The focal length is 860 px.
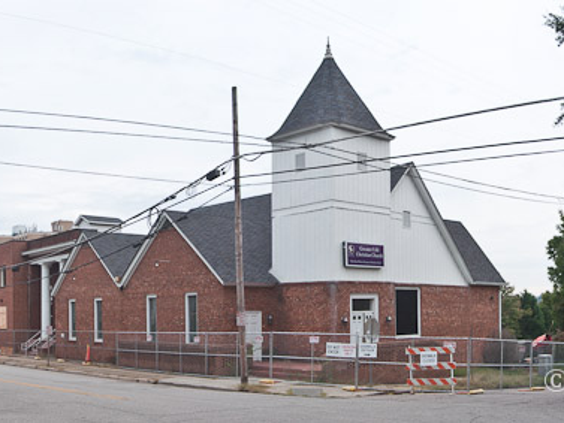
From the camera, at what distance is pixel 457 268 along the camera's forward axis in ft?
116

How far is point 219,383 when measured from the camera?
26.9 m

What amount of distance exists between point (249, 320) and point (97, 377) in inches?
229

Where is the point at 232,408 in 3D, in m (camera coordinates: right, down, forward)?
(-1.03, 4.19, 18.40)

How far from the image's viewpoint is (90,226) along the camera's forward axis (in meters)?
47.8

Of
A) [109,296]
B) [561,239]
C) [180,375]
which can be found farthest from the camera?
[561,239]

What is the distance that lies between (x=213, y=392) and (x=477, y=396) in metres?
7.34

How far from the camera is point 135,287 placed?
37732 mm

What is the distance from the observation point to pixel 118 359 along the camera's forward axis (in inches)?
1435

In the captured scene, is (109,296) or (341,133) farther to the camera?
(109,296)

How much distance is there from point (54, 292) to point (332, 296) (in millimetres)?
21563

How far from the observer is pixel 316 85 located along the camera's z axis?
31.6m

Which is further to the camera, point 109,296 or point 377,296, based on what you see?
point 109,296

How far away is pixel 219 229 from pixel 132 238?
11.0 metres

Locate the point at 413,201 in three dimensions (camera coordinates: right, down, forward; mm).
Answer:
(5248, -417, 33851)

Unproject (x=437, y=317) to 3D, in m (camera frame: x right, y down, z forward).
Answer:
(6.20, 4.24, 33.78)

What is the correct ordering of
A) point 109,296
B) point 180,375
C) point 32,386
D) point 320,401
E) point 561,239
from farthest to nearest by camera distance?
point 561,239, point 109,296, point 180,375, point 32,386, point 320,401

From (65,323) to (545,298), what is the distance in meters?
32.2

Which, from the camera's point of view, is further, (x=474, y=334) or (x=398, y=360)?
(x=474, y=334)

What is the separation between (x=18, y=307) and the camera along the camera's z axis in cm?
5226

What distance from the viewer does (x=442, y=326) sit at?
3398 centimetres

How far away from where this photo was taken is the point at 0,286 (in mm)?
54260

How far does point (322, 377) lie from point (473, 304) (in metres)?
11.9
